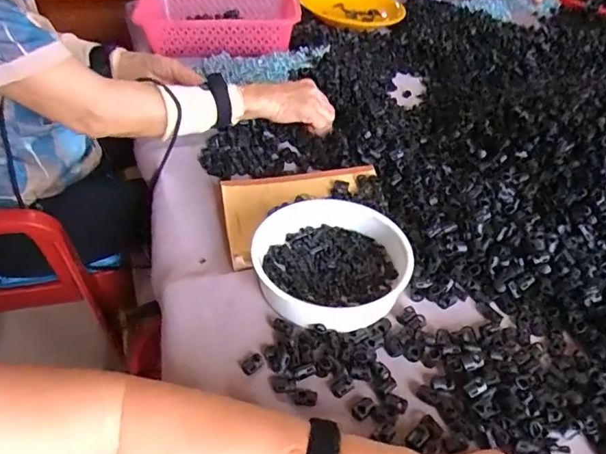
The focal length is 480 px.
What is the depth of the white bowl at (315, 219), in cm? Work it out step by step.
Endpoints: (252, 264), (414, 264)
Actual size ≈ 17.3 cm
Apparent size = 414 - 252 = 162 px
Depth = focal length · actual size / apparent size = 480 · 17.3 / 162 = 51.3 cm
